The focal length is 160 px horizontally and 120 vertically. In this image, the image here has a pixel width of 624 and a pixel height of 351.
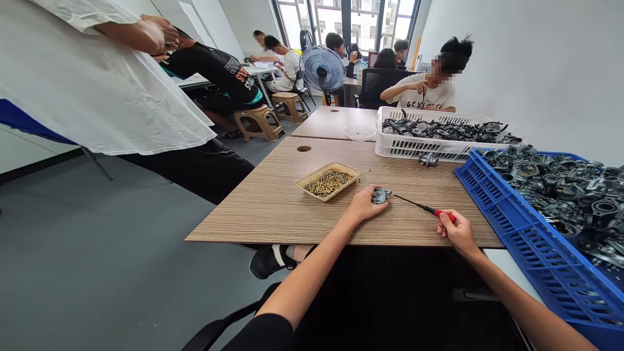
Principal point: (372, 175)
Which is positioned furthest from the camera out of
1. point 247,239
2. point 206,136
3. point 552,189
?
point 206,136

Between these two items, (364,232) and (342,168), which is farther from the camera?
(342,168)

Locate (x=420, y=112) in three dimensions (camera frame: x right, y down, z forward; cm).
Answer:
(27.7, -48.6, 90.0)

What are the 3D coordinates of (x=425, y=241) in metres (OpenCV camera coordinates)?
(0.135, 0.220, 0.393)

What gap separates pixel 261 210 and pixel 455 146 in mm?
717

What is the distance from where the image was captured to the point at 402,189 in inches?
19.71

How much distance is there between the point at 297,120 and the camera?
2.353 meters

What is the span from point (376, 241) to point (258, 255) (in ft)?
1.169

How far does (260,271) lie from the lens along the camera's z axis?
440 mm

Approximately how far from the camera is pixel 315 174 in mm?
513

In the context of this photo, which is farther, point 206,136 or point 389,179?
point 206,136

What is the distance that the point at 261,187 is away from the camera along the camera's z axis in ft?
1.615

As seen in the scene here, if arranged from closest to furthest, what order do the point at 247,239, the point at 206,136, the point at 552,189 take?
1. the point at 247,239
2. the point at 552,189
3. the point at 206,136

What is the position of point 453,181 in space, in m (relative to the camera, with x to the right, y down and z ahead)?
(0.321, 0.033, 0.611)

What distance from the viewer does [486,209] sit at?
18.67 inches

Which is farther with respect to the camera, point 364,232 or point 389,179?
point 389,179

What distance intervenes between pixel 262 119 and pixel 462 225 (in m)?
2.316

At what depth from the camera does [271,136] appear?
1907 mm

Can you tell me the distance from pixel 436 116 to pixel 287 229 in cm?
99.8

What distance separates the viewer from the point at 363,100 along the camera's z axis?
70.27 inches

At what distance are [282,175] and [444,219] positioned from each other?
548mm

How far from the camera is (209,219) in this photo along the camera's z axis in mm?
395

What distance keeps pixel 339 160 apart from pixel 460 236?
0.568 meters
